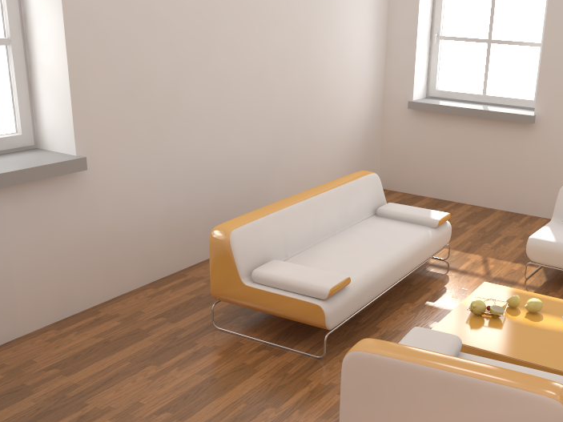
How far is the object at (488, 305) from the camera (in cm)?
445.3
